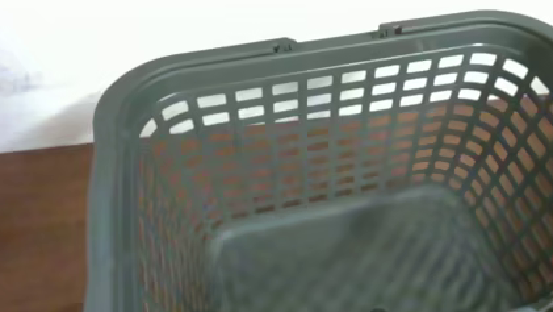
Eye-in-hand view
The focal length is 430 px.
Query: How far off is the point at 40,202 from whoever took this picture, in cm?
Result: 64.6 centimetres
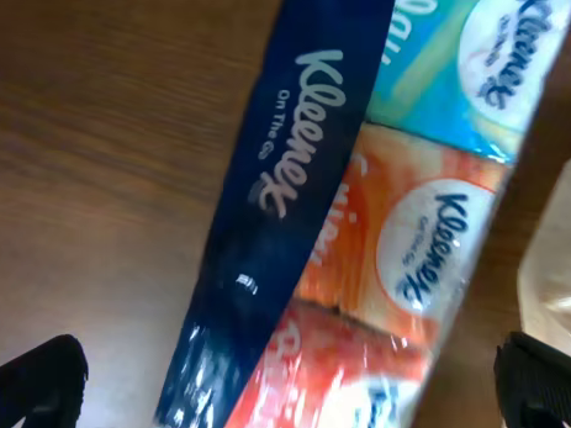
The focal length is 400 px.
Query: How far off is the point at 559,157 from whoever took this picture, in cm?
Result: 14.6 centimetres
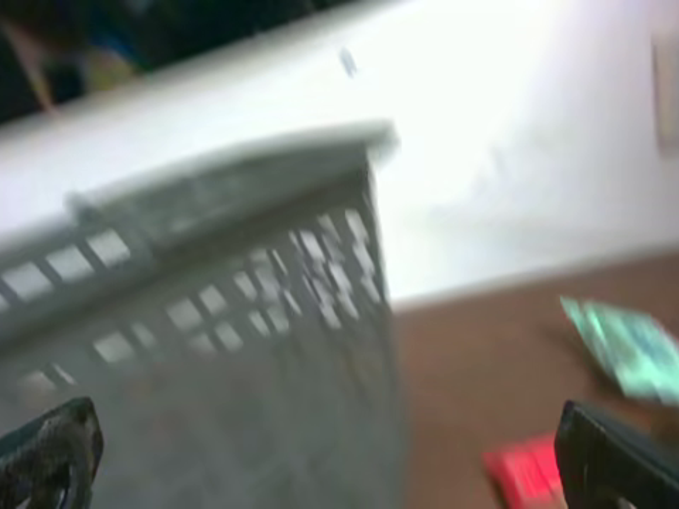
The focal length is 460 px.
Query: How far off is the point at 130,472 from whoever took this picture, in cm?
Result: 20.7 centimetres
